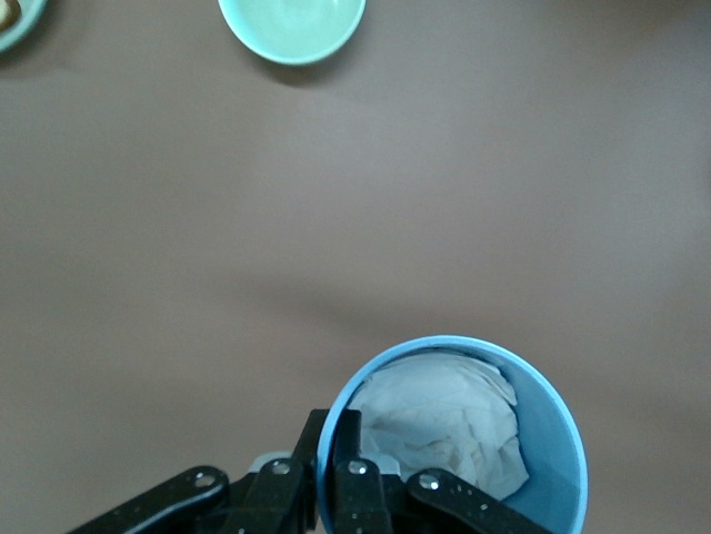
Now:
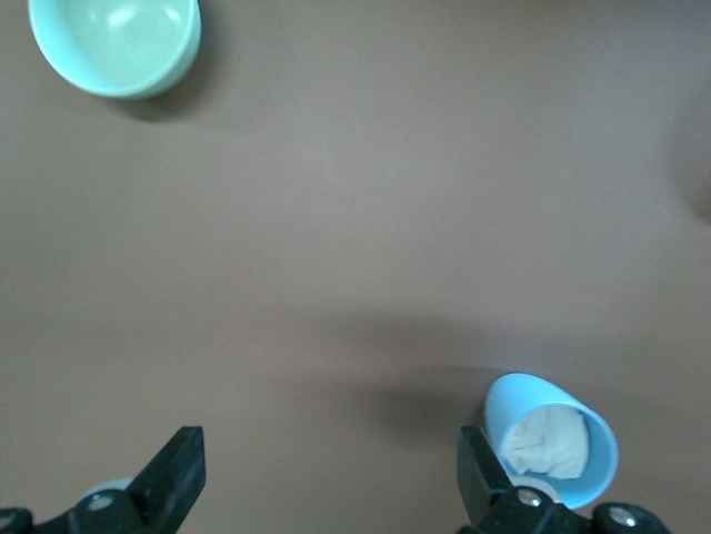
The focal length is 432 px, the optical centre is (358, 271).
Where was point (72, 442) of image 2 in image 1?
[189, 363]
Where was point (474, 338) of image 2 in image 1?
[544, 298]
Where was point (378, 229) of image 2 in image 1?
[480, 203]
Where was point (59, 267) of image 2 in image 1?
[192, 208]
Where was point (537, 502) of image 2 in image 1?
on the gripper
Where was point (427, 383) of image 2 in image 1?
[502, 331]
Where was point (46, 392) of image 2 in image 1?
[168, 318]
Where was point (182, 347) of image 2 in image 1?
[300, 288]
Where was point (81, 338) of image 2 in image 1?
[207, 273]
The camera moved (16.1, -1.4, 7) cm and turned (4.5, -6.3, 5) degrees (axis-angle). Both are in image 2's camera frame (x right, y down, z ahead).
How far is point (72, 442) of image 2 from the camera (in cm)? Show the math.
Same point in image 1: (189, 363)
Lens distortion: small
With the camera's turn undone = (189, 363) rotated by (-4.5, 6.3, -5) degrees = (249, 407)
Parallax in x = 249 − 72 = 177 px
Pixels from centre = 249 − 358 = -109 px
Depth = (focal length × move right − pixels from centre × move ahead) ÷ parallax = (432 × 16.1 − (-109) × 7) ÷ 177 = (6955.2 − (-763)) ÷ 177 = 7718.2 ÷ 177 = 43.6 cm
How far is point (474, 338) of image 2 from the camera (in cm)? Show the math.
Same point in image 1: (544, 298)
Lens distortion: small
With the camera's turn undone = (544, 298) rotated by (-4.5, 6.3, -5) degrees = (608, 315)
Parallax in x = 608 − 474 = 134 px
Pixels from centre = 608 − 358 = 250 px
Depth = (focal length × move right − pixels from centre × move ahead) ÷ parallax = (432 × 16.1 − 250 × 7) ÷ 134 = (6955.2 − 1750) ÷ 134 = 5205.2 ÷ 134 = 38.8 cm
